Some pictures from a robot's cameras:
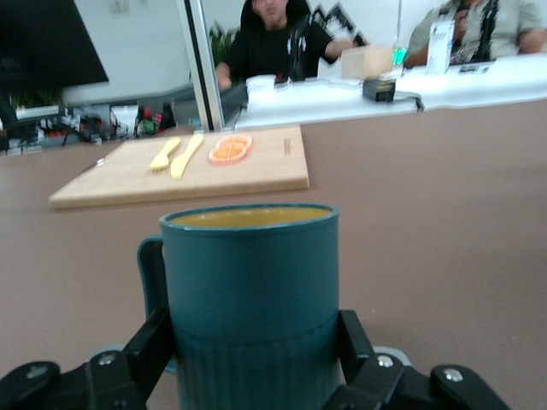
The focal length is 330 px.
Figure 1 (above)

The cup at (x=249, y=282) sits 4.2 inches from the camera.
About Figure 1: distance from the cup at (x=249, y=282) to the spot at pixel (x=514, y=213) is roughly 11.9 inches
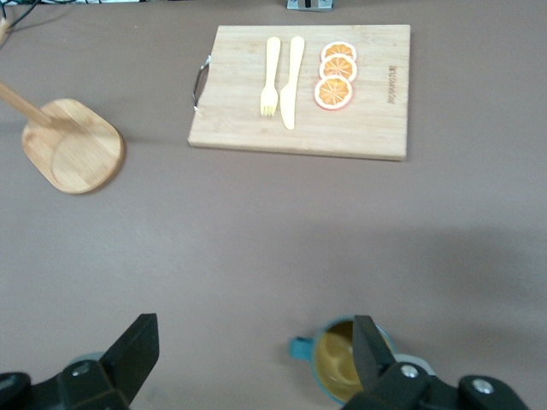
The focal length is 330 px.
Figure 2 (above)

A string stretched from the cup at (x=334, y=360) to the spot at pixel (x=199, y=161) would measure 13.6 inches.
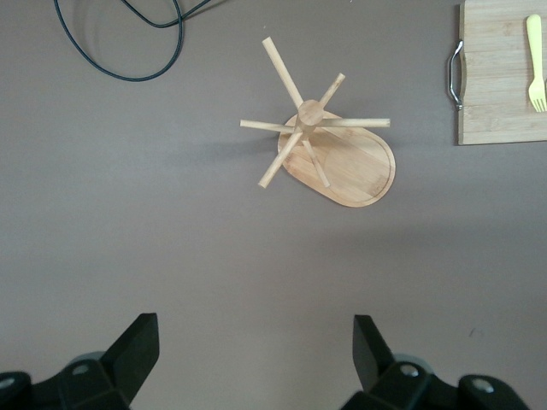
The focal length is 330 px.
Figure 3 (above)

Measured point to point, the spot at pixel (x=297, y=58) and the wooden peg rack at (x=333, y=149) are 6.8 inches apart.
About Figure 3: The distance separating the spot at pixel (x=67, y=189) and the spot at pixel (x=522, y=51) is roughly 33.2 inches.
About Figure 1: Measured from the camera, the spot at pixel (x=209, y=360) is 4.5 inches away.
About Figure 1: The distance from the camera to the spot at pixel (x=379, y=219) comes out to 12.7 inches.
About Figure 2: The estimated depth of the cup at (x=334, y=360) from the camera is 14.4 inches.
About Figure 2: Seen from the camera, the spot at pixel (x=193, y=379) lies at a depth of 16.6 inches.
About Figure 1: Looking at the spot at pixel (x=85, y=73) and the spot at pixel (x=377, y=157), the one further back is the spot at pixel (x=85, y=73).
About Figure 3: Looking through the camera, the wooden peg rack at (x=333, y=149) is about 23.2 inches away.
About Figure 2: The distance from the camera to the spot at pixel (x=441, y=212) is 17.3 inches.
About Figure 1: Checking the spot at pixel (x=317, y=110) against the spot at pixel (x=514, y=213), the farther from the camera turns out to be the spot at pixel (x=317, y=110).
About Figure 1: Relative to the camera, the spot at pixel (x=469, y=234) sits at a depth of 11.2 inches.
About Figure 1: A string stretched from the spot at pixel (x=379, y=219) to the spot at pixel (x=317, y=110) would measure 20.7 inches.
